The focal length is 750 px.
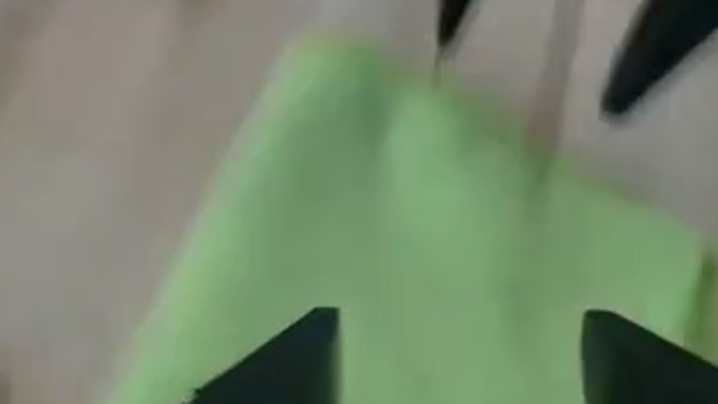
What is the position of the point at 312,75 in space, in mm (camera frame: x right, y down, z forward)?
(-14, -39, 233)

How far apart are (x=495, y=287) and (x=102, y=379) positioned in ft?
0.357

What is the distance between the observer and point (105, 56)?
0.226 metres

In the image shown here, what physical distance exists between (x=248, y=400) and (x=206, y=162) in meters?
0.149

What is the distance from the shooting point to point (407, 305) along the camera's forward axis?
20.9 cm

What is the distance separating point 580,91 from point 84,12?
15.9cm

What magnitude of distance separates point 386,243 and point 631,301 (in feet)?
0.247

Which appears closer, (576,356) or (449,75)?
(576,356)

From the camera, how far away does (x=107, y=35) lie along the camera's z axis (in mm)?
229

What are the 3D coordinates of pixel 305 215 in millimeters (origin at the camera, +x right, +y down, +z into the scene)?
(-15, 4, 215)

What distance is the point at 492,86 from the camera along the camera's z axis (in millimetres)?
241

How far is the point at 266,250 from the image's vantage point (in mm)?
210

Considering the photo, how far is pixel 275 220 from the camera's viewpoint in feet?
0.701

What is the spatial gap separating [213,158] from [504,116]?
91mm

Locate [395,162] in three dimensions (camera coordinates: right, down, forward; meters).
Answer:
(0.011, -0.012, 0.226)

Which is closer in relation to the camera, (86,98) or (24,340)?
(24,340)

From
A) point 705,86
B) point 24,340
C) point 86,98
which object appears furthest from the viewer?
point 705,86

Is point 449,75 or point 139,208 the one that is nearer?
point 139,208

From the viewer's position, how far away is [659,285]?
0.222 m

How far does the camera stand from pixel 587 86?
0.808ft

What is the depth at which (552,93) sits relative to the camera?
0.244m

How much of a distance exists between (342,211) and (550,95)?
0.267 ft

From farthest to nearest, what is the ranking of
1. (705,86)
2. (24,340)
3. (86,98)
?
(705,86) → (86,98) → (24,340)
